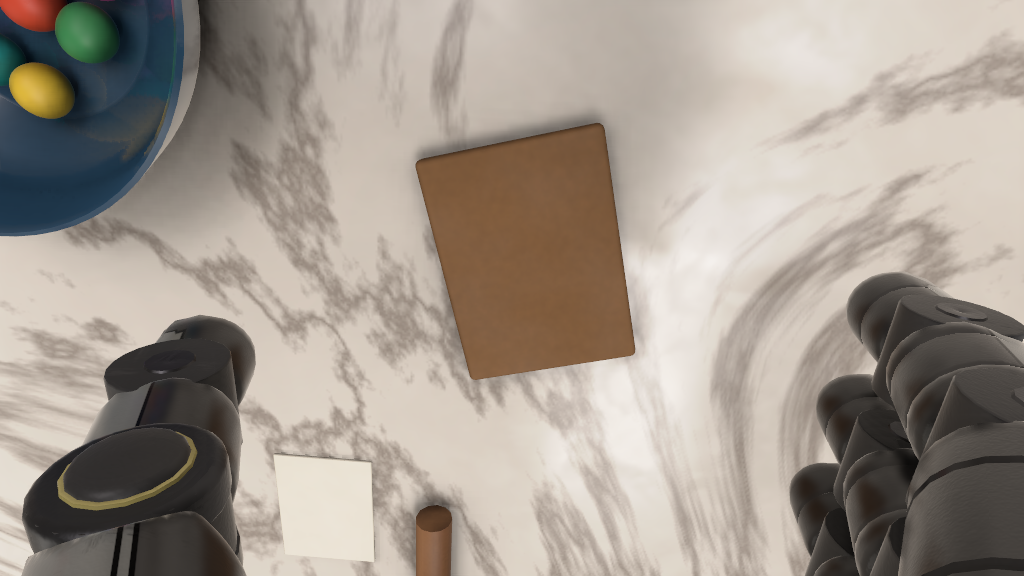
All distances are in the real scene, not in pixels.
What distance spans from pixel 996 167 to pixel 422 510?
0.349 m

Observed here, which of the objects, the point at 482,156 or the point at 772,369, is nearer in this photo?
the point at 482,156

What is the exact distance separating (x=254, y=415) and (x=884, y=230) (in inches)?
13.93

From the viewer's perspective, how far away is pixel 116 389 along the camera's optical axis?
0.118 meters

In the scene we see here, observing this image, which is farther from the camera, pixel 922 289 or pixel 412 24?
pixel 412 24

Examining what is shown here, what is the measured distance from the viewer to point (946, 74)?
0.241 metres

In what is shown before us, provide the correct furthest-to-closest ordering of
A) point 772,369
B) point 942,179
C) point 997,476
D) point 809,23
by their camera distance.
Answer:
1. point 772,369
2. point 942,179
3. point 809,23
4. point 997,476

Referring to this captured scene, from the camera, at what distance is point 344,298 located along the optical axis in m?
0.293

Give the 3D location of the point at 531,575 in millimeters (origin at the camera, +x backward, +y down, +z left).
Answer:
(-357, 188, -13)

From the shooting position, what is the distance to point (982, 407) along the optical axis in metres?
0.076

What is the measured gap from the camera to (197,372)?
0.125 meters

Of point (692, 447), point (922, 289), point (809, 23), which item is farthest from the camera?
point (692, 447)

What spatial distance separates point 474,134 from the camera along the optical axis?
260mm

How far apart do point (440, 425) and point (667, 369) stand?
133 millimetres

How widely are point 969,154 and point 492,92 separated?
0.222 metres

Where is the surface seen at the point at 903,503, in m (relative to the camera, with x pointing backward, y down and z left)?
(-0.104, 0.041, -0.074)

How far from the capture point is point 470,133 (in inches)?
10.22

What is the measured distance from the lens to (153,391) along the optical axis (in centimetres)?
11.5

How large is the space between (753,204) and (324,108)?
0.691 ft

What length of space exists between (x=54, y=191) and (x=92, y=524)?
237mm

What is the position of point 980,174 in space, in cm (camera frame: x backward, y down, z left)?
(-25.5, -5.3, -21.9)

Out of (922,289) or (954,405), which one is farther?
(922,289)

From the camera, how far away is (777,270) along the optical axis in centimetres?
27.6
